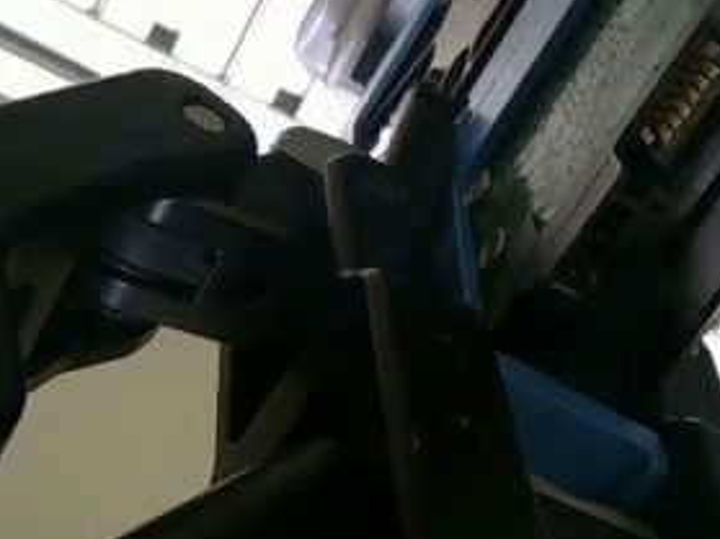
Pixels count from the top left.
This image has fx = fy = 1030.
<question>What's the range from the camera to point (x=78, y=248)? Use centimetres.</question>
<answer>9.9 cm</answer>
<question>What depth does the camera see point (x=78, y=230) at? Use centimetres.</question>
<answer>9.7 cm</answer>
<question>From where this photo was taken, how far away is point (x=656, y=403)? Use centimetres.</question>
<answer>11.5 cm</answer>
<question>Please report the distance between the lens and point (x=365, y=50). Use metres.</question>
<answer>0.299 m</answer>
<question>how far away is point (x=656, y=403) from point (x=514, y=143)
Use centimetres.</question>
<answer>3.9 cm</answer>
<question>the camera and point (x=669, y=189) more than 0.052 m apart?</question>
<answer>Yes</answer>
